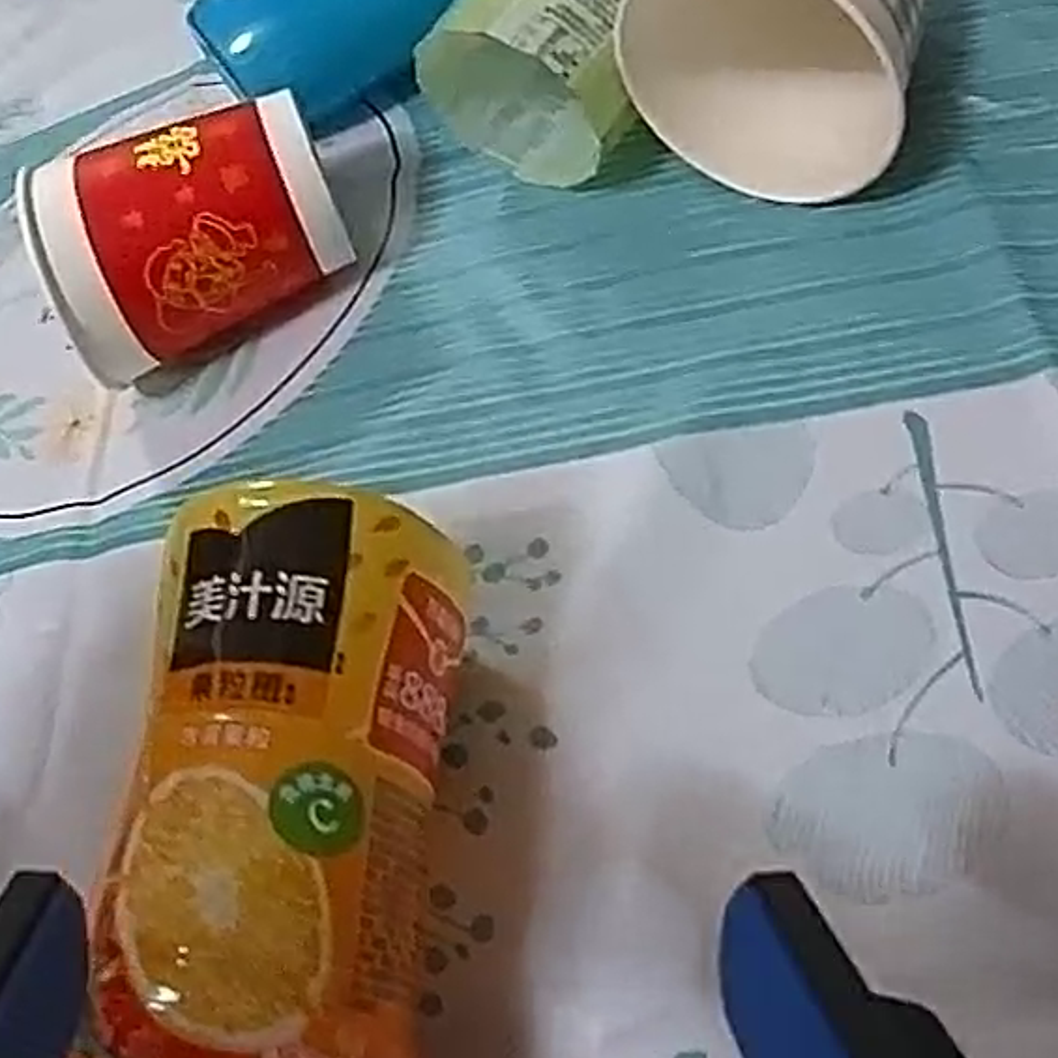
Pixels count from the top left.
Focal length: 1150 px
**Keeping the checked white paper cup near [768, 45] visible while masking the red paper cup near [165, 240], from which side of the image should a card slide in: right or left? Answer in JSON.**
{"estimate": "left"}

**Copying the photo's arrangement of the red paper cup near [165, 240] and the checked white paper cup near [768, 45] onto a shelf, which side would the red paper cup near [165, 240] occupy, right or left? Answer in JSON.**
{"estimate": "left"}

